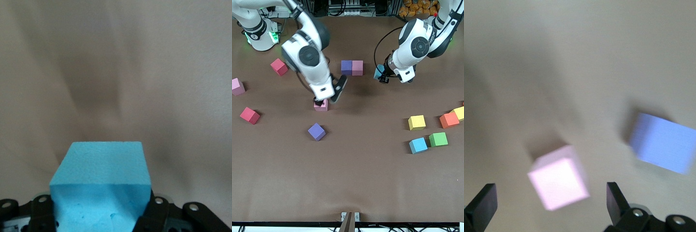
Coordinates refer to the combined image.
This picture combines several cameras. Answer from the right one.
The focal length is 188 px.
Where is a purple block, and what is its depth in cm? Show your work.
Location: (667, 143)
Edge pixels: (657, 166), (672, 122)
Apparent span = √((672 - 657)² + (166 - 122)²) = 46 px
True span ≈ 6.0 cm
Distance = focal length · true span / apparent span = 188 · 6.0 / 46 = 24.5 cm
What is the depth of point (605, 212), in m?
0.32
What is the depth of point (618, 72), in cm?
28.9
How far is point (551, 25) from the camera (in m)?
0.29
